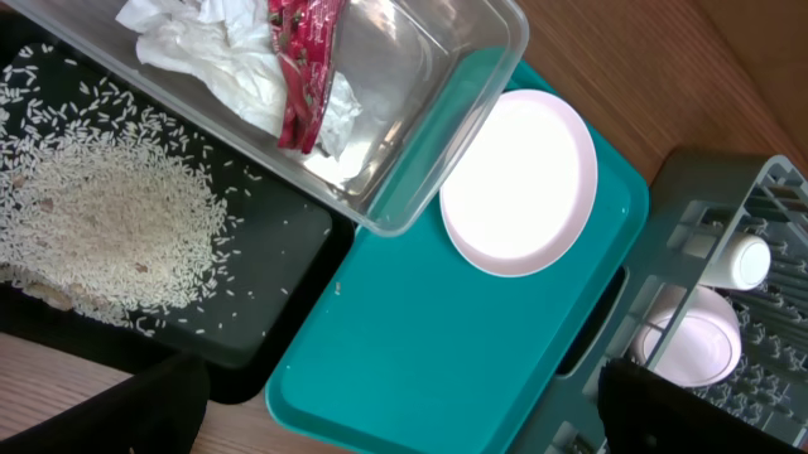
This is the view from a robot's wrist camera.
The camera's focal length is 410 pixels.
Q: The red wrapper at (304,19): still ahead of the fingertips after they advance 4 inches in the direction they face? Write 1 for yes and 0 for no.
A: 1
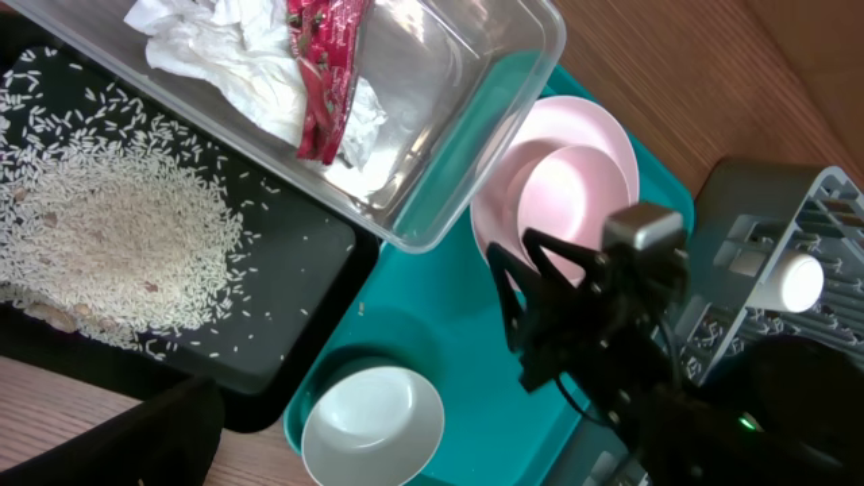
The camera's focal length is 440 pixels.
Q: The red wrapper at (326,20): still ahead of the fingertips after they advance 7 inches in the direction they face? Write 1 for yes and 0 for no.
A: 1
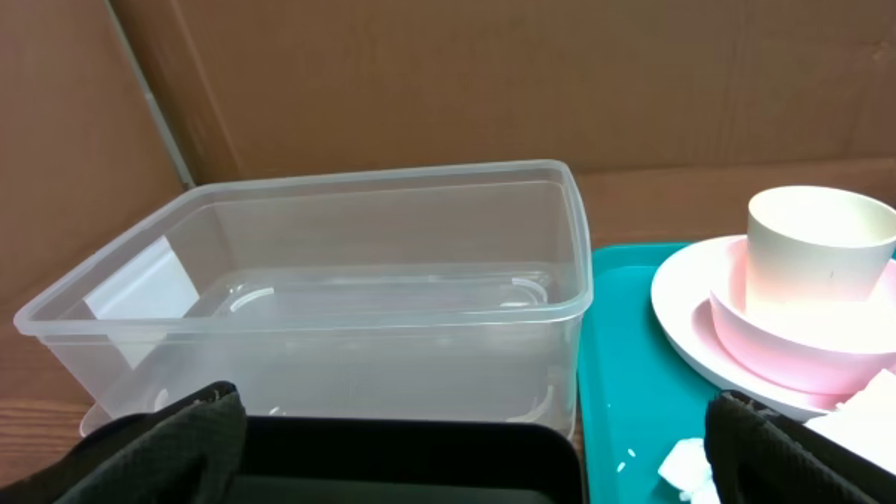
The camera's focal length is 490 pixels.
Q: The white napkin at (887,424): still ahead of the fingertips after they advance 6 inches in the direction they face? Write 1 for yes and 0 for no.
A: 0
